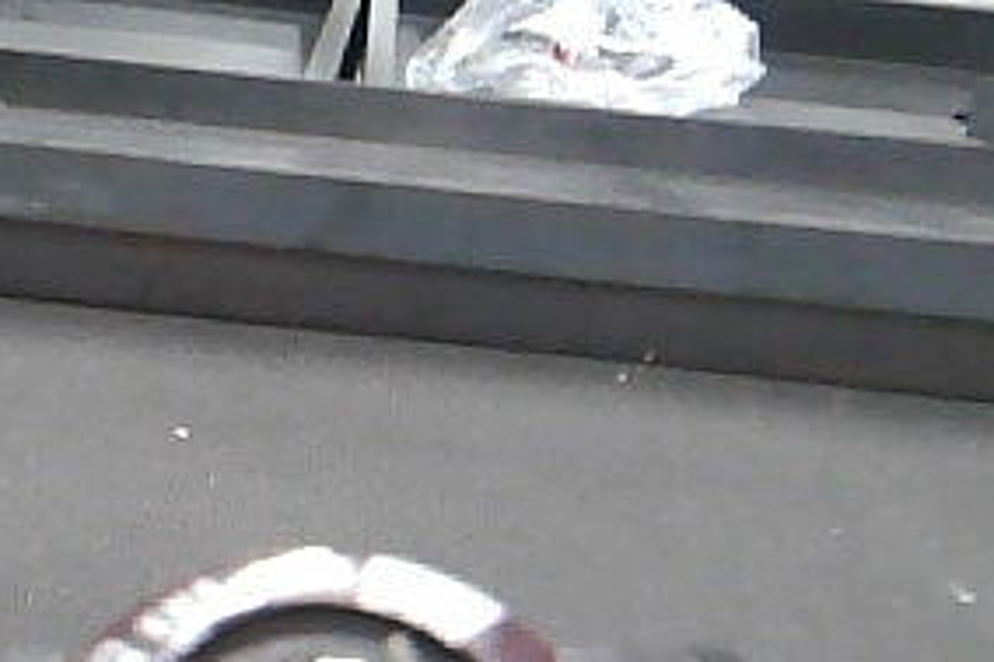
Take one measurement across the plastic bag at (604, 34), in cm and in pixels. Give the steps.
True size ≈ 26.1 cm
Opposite edges: (454, 20), (757, 49)
Size in the image = √((757 − 454)² + (49 − 20)²) = 304 px
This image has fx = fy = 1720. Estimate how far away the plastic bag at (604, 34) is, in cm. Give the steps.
Depth = focal length × true size ÷ size in the image = 1720 × 26.1 ÷ 304 = 147.7 cm
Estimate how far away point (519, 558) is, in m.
0.631
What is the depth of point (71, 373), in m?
0.736
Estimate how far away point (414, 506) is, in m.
0.659
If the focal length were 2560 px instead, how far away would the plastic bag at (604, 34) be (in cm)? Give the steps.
Depth = focal length × true size ÷ size in the image = 2560 × 26.1 ÷ 304 = 219.8 cm
